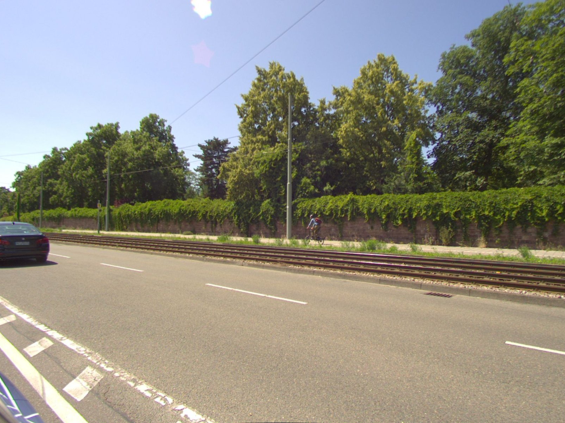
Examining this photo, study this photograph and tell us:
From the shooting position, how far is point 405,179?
2398 cm

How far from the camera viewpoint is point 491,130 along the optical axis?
2420 centimetres

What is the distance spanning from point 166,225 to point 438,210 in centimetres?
2794

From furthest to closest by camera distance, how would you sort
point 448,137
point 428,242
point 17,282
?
point 448,137 → point 428,242 → point 17,282

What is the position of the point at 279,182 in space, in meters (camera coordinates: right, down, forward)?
(-0.19, -2.20, 27.09)

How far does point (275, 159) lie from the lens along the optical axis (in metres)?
27.5

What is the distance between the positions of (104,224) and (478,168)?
44.2m

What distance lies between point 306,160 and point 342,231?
11489 mm

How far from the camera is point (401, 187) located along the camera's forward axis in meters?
22.8

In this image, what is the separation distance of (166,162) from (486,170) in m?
39.1

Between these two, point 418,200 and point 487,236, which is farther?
point 418,200

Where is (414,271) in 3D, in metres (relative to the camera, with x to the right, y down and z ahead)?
(3.61, 1.60, 9.62)

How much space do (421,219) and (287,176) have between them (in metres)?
10.0

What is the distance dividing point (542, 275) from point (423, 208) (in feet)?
36.0

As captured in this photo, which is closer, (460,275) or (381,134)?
(460,275)

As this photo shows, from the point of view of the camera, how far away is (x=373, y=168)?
3079 cm

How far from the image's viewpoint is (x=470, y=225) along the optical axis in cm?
1864

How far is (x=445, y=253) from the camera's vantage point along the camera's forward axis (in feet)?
47.5

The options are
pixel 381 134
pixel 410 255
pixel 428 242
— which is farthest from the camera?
pixel 381 134

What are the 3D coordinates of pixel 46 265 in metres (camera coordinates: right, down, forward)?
(-7.39, 1.66, 11.01)

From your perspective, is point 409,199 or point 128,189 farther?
point 128,189

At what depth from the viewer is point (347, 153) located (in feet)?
95.0

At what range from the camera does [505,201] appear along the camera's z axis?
17359 mm
